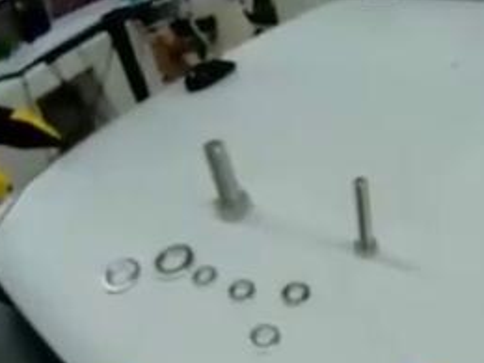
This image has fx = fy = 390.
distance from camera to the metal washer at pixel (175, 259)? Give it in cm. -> 31.7
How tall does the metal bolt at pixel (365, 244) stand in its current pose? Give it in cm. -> 5.8
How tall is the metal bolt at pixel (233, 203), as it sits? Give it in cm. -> 6.5
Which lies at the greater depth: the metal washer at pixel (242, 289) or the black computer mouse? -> black computer mouse
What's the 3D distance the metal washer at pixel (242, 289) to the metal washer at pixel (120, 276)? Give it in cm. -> 11.4
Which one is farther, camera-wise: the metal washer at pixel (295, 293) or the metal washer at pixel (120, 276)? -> metal washer at pixel (120, 276)
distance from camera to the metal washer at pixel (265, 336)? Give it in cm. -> 23.9
